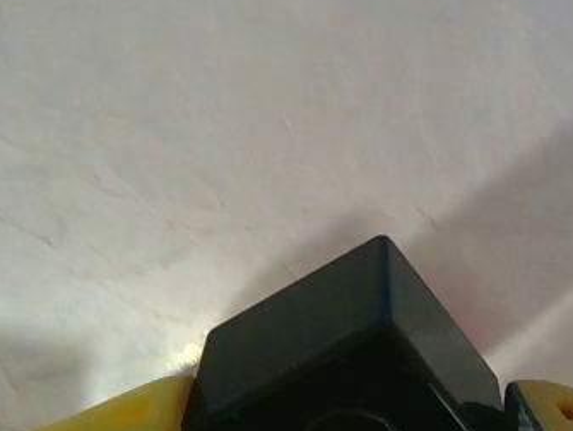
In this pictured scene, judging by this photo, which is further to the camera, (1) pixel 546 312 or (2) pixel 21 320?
(2) pixel 21 320

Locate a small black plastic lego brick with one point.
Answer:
(342, 413)

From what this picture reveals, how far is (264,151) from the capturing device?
0.190 m

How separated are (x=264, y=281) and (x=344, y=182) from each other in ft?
0.127

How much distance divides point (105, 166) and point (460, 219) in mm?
103

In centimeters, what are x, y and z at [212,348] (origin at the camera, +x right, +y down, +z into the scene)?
(-1.0, 1.9, 10.0)

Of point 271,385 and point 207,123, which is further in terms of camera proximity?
point 207,123

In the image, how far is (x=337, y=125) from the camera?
185 millimetres

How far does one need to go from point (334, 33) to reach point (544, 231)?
0.080 metres

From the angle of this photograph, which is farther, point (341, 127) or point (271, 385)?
point (341, 127)

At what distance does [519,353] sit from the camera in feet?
0.640

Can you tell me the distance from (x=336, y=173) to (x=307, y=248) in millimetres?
24

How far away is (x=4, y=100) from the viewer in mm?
198

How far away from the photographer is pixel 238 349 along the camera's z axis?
0.095m

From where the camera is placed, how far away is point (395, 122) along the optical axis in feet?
0.596

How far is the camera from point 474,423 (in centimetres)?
8.5

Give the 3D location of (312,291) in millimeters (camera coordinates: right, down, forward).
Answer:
(4, 11, 96)

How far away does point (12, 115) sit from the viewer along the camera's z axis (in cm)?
19.9
